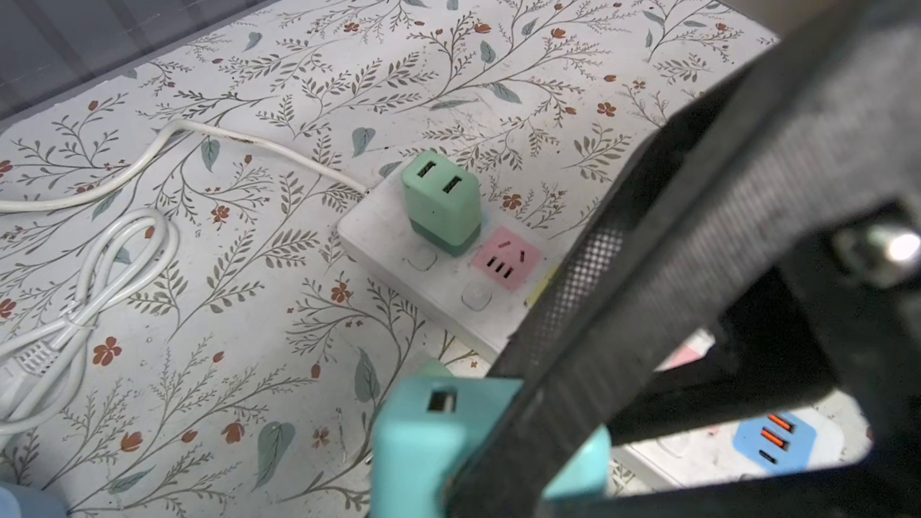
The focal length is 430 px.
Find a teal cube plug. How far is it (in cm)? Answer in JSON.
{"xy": [441, 190], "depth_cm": 22.8}
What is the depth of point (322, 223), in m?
0.311
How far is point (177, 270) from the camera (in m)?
0.291
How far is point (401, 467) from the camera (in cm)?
6.9
